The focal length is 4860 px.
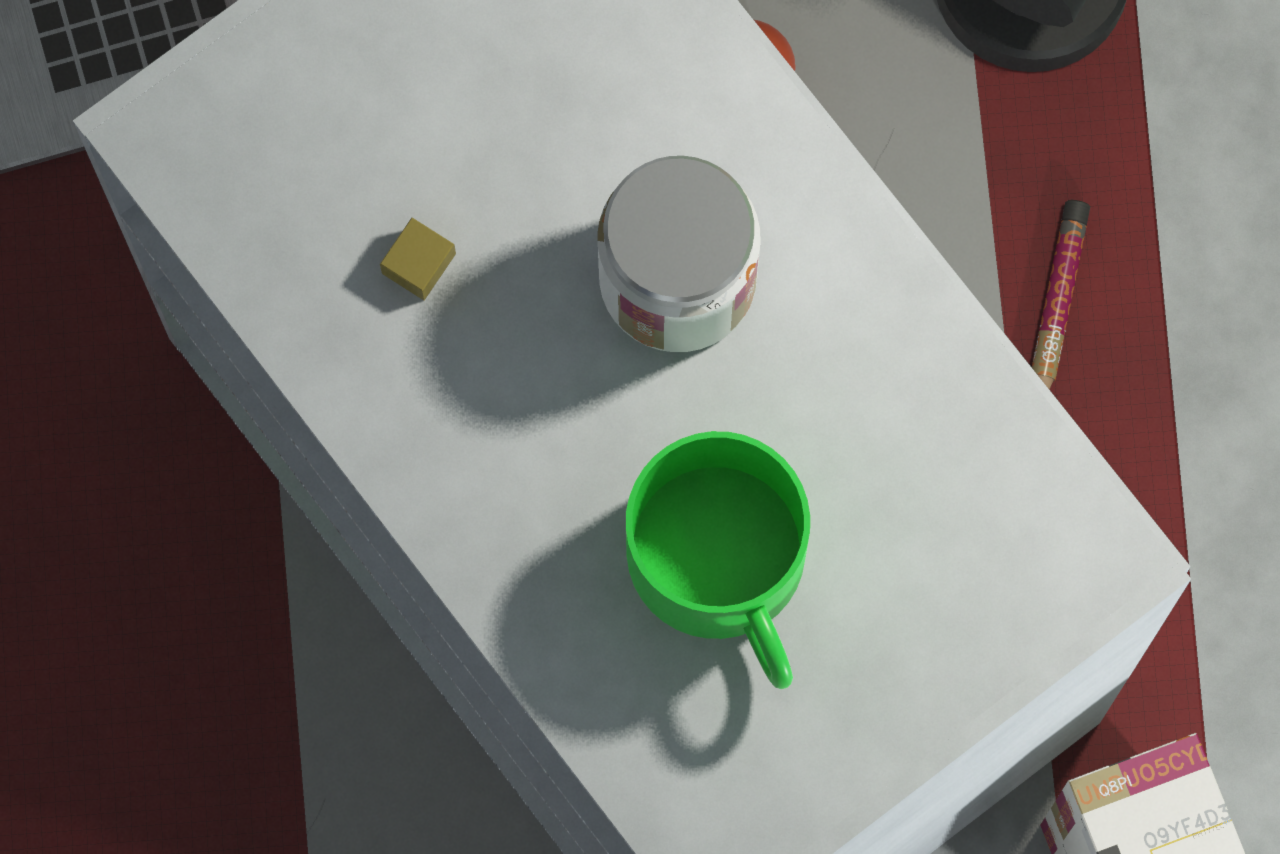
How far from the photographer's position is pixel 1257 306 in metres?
3.482

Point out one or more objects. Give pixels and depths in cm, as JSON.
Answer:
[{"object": "marker", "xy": [1060, 290], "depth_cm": 284.1}, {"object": "mug", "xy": [720, 540], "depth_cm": 232.9}]

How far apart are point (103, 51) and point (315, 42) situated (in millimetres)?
516

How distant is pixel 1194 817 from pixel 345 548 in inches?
21.02

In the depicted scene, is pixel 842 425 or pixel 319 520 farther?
pixel 319 520

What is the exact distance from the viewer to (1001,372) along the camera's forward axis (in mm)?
2350

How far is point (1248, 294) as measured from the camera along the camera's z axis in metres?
3.483

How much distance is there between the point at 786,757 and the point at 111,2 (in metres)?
0.797

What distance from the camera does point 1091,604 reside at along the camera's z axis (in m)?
2.327

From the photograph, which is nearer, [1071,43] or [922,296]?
[922,296]

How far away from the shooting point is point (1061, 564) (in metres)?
2.331

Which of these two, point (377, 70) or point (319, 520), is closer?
point (377, 70)

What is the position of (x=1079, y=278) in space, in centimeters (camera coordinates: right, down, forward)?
(25.8, -8.7, 285.8)

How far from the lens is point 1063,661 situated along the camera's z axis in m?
2.321

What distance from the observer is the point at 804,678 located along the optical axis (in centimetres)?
232.0

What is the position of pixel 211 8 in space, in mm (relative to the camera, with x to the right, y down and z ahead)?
(-254, -248, 2879)

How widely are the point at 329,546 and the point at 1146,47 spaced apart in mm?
952

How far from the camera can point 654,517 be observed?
2332 millimetres
